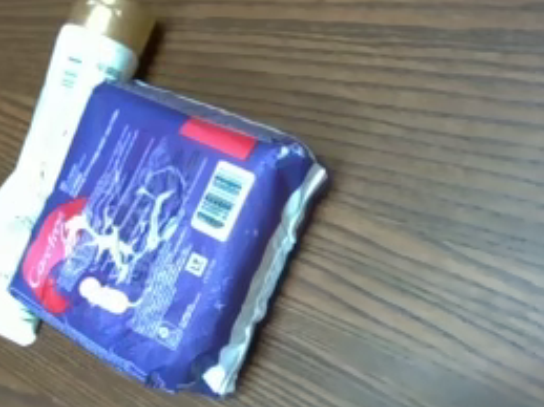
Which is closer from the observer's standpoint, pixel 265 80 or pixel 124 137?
pixel 124 137

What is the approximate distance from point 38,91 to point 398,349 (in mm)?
280

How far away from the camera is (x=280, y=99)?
36.9 centimetres

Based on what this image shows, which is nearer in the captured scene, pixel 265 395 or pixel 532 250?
pixel 532 250

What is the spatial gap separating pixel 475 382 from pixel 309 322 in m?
0.080

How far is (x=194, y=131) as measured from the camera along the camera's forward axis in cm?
31.6

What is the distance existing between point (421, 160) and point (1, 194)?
0.239 m

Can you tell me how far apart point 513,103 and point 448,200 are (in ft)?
0.171

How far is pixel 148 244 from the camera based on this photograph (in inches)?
12.30

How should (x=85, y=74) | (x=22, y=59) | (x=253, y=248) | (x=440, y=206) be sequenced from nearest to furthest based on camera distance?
(x=253, y=248)
(x=440, y=206)
(x=85, y=74)
(x=22, y=59)

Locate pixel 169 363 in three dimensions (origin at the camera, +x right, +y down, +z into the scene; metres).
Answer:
(-0.046, 0.072, 0.301)

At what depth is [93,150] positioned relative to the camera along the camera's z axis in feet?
1.102

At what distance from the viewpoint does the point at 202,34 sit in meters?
0.396

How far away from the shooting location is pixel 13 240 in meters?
0.368

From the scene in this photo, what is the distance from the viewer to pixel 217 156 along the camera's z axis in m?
0.309

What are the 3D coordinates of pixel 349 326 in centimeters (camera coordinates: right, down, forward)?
(3.6, 5.9, 33.2)

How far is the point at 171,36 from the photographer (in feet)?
1.326

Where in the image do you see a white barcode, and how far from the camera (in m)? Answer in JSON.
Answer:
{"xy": [217, 196], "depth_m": 0.305}
